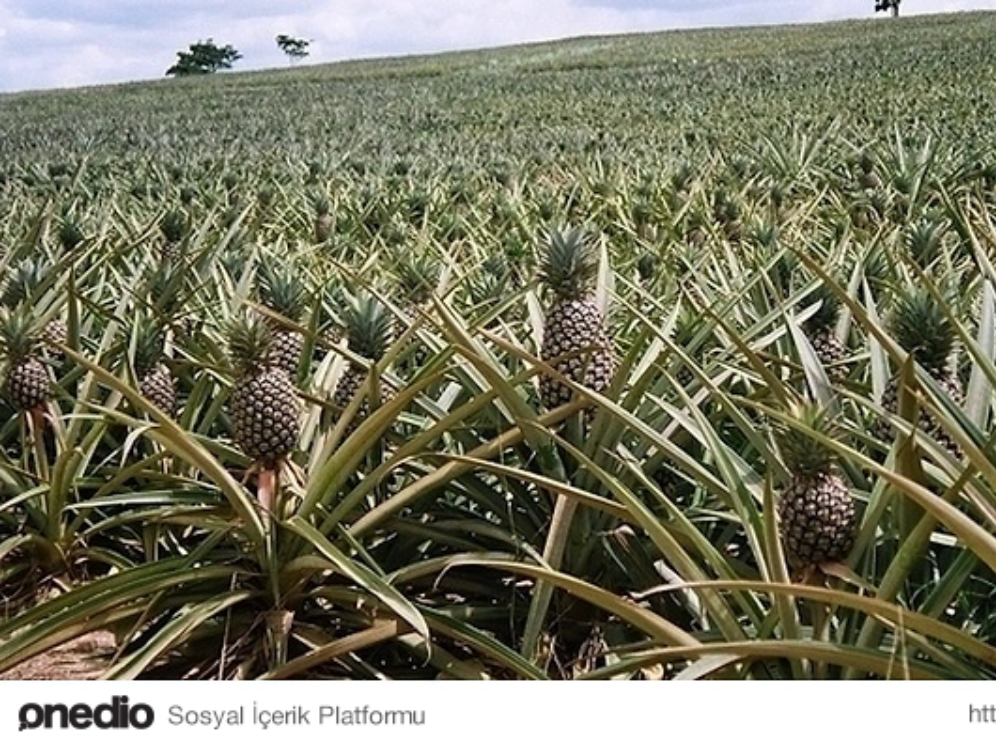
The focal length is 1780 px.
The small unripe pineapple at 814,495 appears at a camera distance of two hundred forty-nine centimetres.
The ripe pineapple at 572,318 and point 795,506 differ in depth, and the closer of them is point 795,506.
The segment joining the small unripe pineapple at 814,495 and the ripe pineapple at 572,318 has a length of seventy-four centimetres.
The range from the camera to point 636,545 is three hundred six centimetres.
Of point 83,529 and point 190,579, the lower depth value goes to point 190,579.
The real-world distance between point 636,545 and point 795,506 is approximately sixty centimetres.
